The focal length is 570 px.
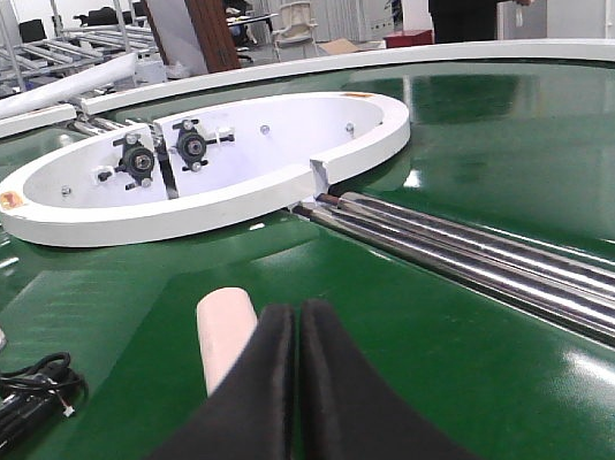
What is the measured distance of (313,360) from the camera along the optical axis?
9.5 cm

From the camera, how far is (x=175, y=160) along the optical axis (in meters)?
1.161

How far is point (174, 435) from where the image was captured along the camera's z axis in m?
0.073

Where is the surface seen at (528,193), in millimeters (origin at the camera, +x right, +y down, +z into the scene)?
(237, -39, 620)

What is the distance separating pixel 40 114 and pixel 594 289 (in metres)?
1.462

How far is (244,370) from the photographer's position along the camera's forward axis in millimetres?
91

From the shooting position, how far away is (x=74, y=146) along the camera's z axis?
102.2cm

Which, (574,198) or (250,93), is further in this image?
(250,93)

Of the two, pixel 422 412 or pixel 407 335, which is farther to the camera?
pixel 407 335

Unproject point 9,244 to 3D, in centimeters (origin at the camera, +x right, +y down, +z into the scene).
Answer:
(-37.3, 1.8, 71.2)

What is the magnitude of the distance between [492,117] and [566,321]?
59.0 cm

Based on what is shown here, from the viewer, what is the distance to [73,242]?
656 mm

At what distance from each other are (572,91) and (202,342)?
89.3 centimetres

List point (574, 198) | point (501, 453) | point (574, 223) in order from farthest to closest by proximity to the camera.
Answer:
point (574, 198)
point (574, 223)
point (501, 453)

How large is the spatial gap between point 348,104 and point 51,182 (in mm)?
541

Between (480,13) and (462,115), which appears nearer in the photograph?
(462,115)

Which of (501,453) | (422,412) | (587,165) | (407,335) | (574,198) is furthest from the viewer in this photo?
(587,165)

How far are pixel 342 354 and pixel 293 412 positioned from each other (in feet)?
0.070

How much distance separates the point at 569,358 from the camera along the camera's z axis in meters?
0.369

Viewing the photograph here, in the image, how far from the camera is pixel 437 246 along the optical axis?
1.761ft

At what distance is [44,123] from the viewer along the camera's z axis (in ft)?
4.963

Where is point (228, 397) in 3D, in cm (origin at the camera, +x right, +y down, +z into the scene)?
(-1.1, 2.4, 8.2)

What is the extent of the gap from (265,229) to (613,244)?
33.7 cm
